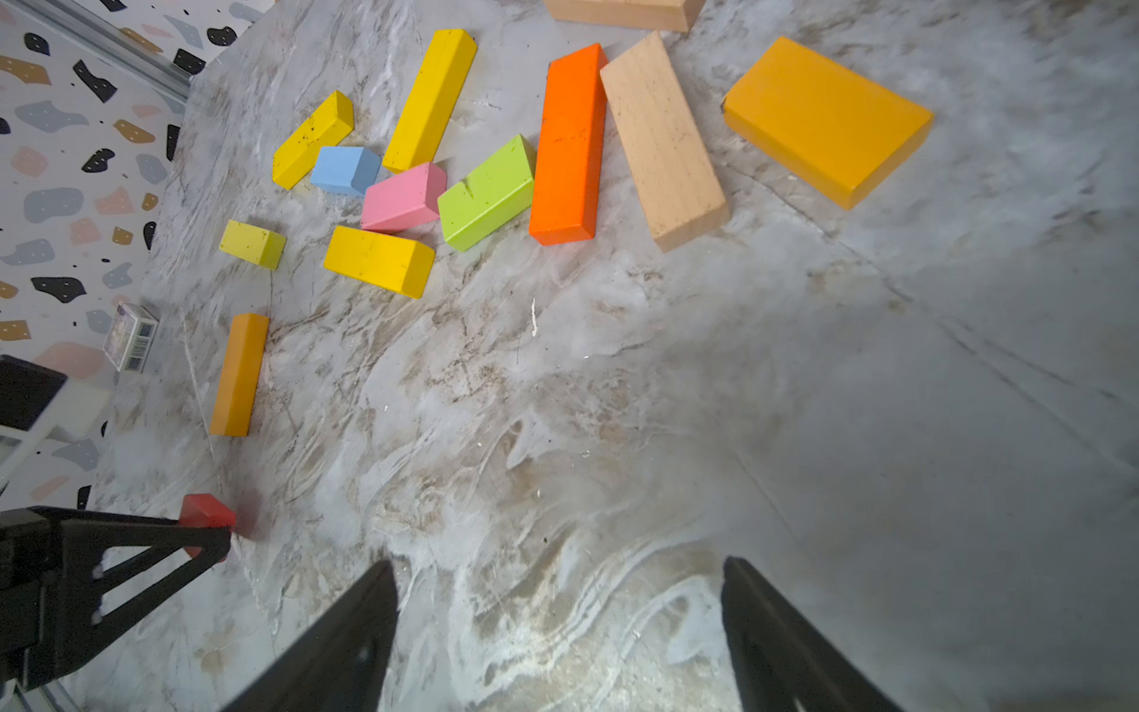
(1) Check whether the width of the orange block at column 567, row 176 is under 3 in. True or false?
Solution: True
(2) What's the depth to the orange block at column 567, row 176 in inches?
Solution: 7.3 in
